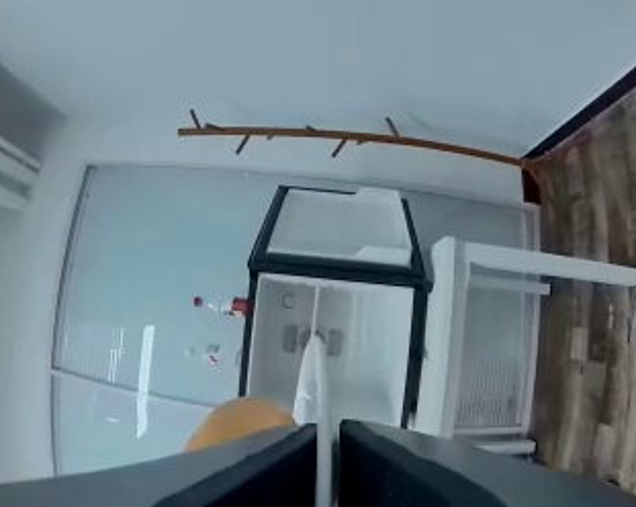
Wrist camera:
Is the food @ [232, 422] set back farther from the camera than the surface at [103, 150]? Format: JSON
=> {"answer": false}
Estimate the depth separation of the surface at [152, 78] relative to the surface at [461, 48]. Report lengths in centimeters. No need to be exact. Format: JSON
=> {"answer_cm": 29}
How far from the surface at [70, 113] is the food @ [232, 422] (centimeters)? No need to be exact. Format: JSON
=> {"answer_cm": 195}
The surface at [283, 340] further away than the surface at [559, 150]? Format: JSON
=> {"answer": false}
